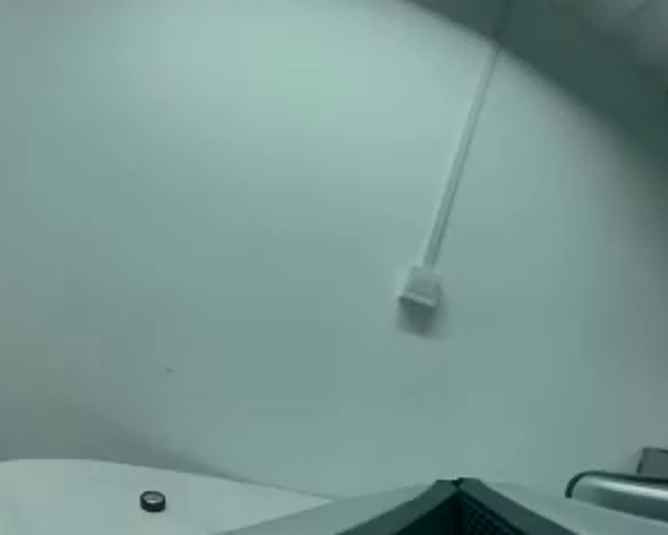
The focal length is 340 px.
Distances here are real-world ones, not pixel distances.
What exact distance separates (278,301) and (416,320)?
0.338 m

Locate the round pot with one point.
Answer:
(150,504)

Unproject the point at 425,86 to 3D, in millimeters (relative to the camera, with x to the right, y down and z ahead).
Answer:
(233, -532, 941)

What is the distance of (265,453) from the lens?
0.802 meters

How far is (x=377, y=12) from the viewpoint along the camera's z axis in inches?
38.31

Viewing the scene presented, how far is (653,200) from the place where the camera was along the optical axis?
0.931 metres

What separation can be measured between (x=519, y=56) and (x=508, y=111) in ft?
0.818

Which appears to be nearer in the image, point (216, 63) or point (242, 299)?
point (242, 299)

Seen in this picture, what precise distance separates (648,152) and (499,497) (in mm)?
1537

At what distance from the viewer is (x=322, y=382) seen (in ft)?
2.720

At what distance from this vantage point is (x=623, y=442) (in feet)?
2.639

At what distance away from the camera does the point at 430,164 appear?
0.909 m

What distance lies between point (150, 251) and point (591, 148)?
52.87 inches

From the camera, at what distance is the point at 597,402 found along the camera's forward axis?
32.50 inches

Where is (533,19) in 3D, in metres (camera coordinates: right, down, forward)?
(0.644, -0.955, 1.010)

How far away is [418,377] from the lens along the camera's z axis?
0.833 m

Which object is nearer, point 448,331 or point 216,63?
point 448,331
